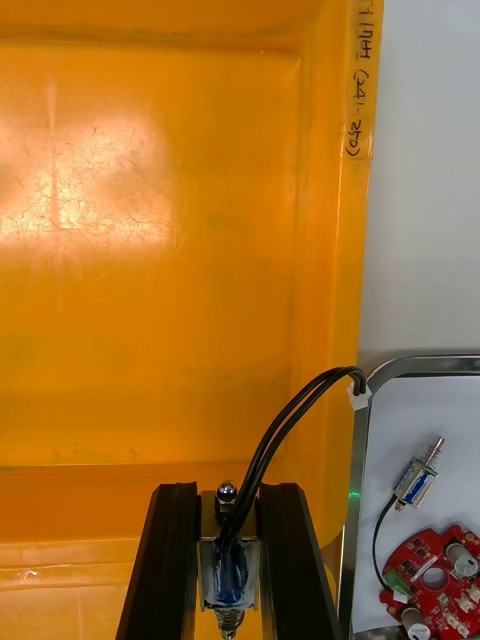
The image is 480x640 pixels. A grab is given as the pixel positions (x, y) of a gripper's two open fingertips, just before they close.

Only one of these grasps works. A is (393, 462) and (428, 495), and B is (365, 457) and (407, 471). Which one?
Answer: A

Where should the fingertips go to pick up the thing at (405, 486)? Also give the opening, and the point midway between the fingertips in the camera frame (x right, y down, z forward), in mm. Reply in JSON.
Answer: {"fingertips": [[393, 462], [434, 483]], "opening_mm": 39, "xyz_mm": [136, 120, 288]}

